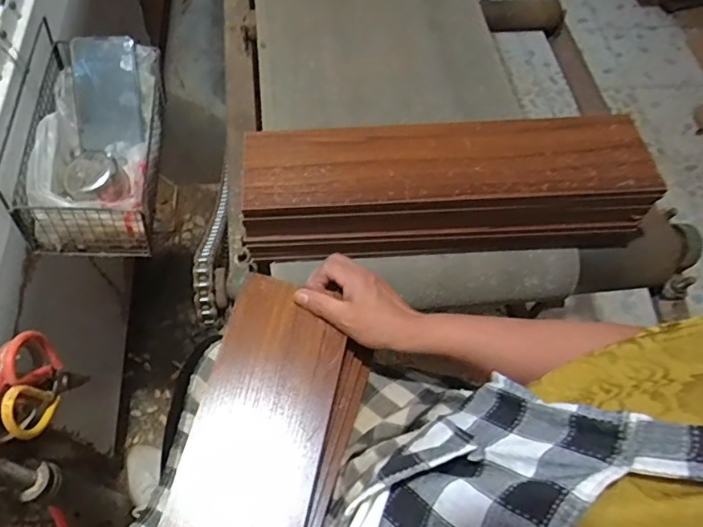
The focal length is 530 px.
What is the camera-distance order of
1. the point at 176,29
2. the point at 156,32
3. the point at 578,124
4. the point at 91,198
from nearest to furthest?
the point at 91,198
the point at 578,124
the point at 156,32
the point at 176,29

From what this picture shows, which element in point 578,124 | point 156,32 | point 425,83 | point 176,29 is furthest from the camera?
point 176,29

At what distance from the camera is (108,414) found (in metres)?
1.05

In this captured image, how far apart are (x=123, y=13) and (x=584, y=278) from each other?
134.9 centimetres

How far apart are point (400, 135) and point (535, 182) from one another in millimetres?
166

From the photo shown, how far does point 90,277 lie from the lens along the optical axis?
1011 mm

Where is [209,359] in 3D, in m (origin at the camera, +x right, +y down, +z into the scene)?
(-0.155, 0.105, 0.562)

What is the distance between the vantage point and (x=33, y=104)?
1.897ft

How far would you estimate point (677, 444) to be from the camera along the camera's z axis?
9.46 inches

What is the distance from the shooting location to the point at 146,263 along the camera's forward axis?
1.40 m

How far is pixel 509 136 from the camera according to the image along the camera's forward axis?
2.176ft

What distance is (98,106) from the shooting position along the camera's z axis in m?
0.64

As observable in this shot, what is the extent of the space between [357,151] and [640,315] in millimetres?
1224

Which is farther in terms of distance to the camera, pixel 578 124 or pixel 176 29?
pixel 176 29

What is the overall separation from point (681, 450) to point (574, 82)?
0.92m

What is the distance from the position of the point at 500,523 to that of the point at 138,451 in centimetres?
80.1

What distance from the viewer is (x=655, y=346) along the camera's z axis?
29.3 centimetres

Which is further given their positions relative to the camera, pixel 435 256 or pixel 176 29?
pixel 176 29

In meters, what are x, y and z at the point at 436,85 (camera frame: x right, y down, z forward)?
(0.135, -0.286, 0.860)

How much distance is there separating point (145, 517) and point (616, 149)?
2.239 ft

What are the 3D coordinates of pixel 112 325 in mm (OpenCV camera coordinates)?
(-524, 137, 1114)

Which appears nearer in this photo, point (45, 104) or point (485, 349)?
point (485, 349)

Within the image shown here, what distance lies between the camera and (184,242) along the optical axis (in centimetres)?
152.6
